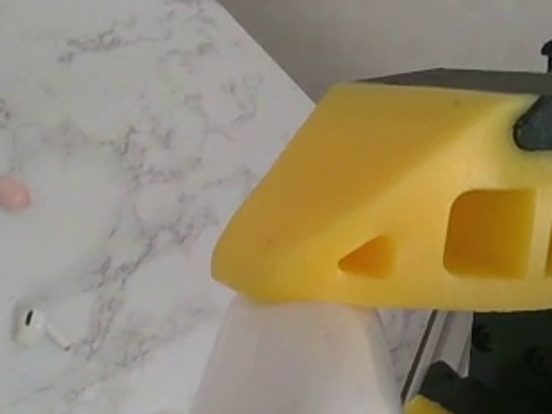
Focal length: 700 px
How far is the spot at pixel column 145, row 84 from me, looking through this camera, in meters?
About 0.549 meters

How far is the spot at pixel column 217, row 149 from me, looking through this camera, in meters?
About 0.562 meters

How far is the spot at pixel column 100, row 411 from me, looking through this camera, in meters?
About 0.390 meters

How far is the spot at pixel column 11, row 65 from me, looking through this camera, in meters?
About 0.479 meters

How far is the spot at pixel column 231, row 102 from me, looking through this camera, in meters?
About 0.602 meters

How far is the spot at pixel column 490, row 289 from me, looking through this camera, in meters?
About 0.080 meters

